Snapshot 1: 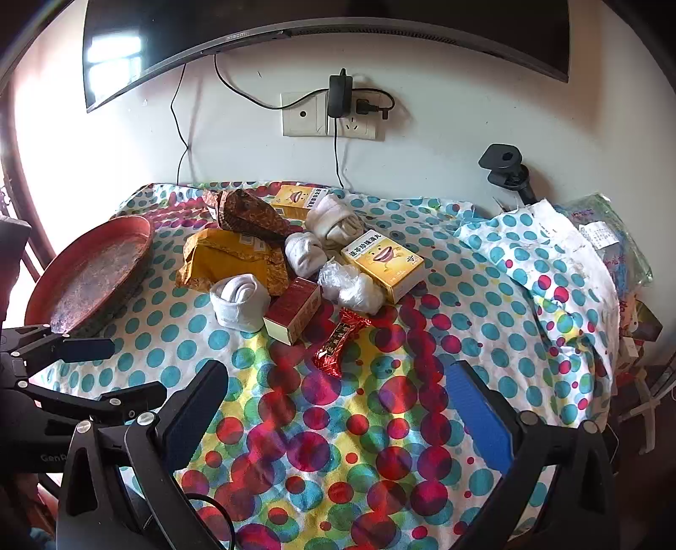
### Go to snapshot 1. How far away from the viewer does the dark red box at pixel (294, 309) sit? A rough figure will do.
Approx. 24 cm.

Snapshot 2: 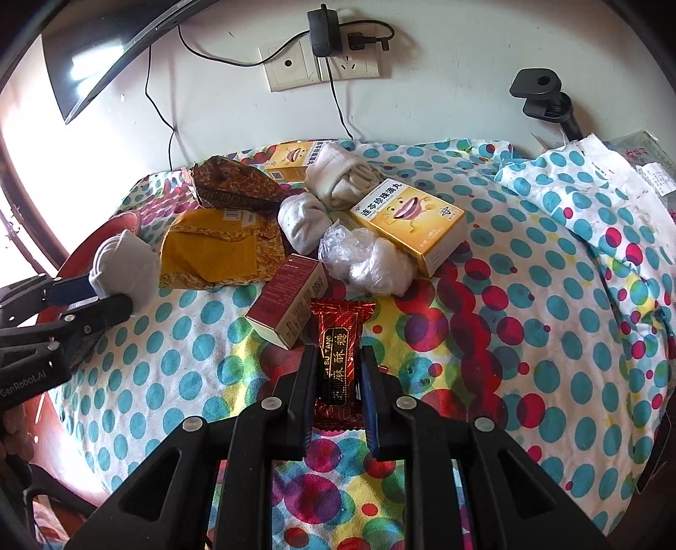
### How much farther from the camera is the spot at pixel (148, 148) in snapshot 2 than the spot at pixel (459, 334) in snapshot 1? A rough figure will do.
17 cm.

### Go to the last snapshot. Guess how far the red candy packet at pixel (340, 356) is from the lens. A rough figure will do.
Approx. 11 cm.

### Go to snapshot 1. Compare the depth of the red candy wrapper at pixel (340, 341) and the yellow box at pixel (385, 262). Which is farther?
The yellow box.

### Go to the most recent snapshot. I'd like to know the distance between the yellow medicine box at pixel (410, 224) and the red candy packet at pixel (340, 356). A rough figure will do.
Approx. 12 cm.

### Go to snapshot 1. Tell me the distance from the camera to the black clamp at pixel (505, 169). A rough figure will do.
Approx. 30 cm.

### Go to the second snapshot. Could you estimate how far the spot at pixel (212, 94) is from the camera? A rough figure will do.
Approx. 32 cm.

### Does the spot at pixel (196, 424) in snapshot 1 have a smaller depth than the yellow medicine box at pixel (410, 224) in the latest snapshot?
Yes.

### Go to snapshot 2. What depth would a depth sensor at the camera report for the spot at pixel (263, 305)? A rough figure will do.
Approx. 17 cm.

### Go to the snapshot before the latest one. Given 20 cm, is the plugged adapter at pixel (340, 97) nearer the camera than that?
No.

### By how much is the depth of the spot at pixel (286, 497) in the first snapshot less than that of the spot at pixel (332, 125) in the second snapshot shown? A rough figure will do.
21 cm.

